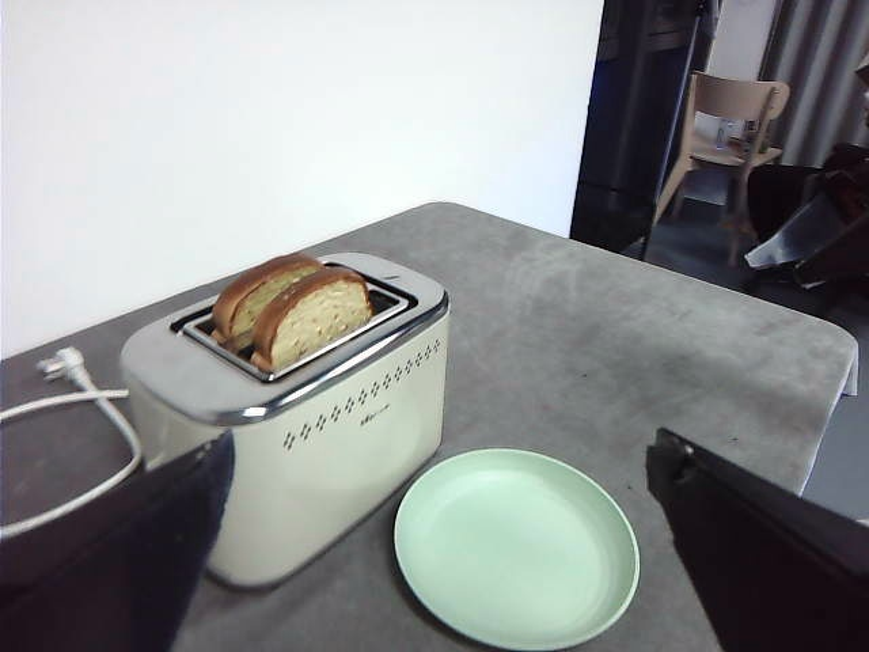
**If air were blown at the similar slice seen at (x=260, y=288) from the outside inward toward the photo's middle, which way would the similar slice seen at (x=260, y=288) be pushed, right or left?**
Right

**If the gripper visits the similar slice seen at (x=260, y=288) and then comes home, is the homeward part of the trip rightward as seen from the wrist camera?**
Yes

